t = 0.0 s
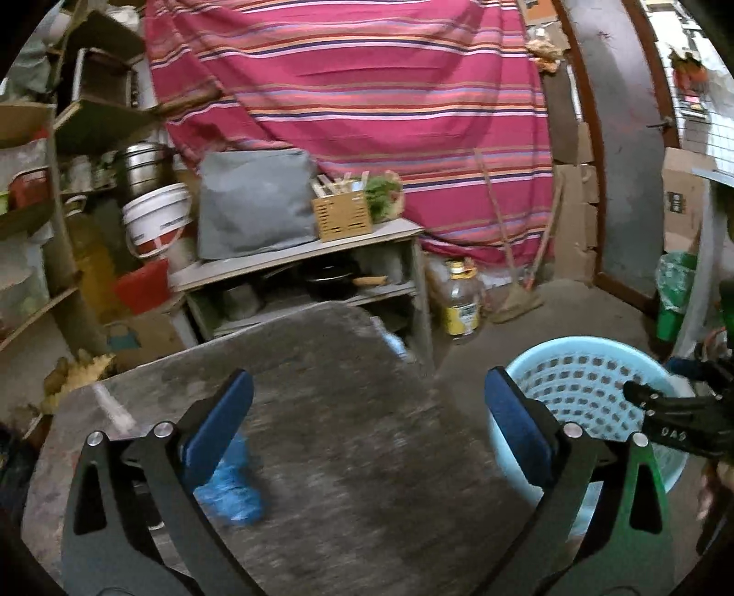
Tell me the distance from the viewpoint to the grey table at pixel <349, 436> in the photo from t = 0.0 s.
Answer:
Seen from the camera, the grey table at pixel <349, 436> in the photo from t = 0.0 s lies at a depth of 0.256 m.
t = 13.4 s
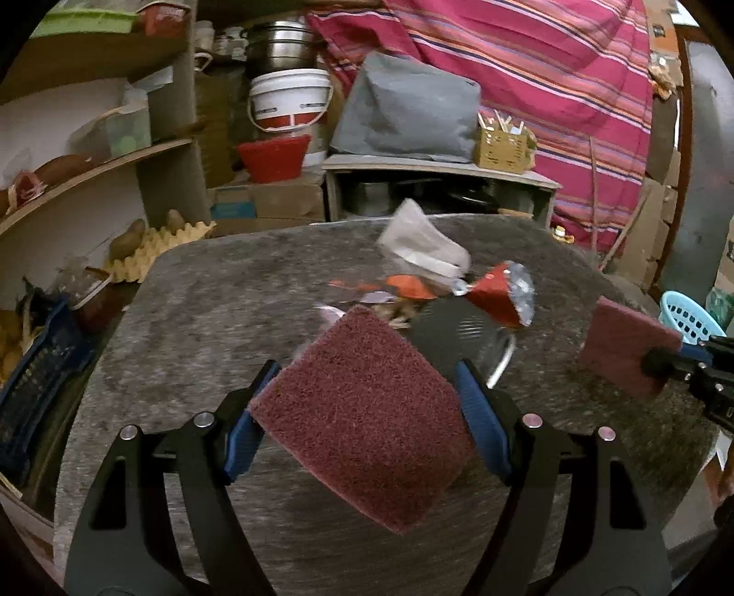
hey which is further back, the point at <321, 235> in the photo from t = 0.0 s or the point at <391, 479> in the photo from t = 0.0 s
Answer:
Comparing the point at <321, 235> in the photo from t = 0.0 s with the point at <391, 479> in the photo from t = 0.0 s, the object at greater depth is the point at <321, 235> in the photo from t = 0.0 s.
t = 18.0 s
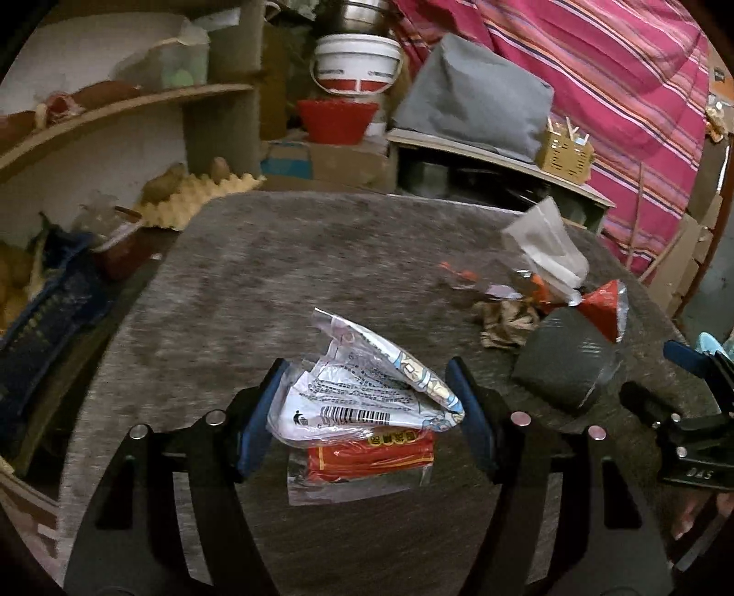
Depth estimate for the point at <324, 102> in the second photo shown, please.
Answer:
Looking through the camera, the point at <324, 102> in the second photo shown is about 0.840 m away.
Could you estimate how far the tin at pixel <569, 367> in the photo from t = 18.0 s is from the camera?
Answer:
The camera depth at the tin at pixel <569, 367> in the photo from t = 18.0 s is 0.161 m.
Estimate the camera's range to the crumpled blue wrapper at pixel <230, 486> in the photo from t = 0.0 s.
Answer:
The depth of the crumpled blue wrapper at pixel <230, 486> in the photo from t = 0.0 s is 0.173 m.
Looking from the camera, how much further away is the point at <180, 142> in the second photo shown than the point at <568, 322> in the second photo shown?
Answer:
The distance from the camera to the point at <180, 142> in the second photo shown exceeds that to the point at <568, 322> in the second photo shown by 0.271 m.
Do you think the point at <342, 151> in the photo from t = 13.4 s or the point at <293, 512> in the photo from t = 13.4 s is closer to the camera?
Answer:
Comparing how far the point at <342, 151> in the photo from t = 13.4 s and the point at <293, 512> in the photo from t = 13.4 s are from the camera, the nearer is the point at <293, 512> in the photo from t = 13.4 s.
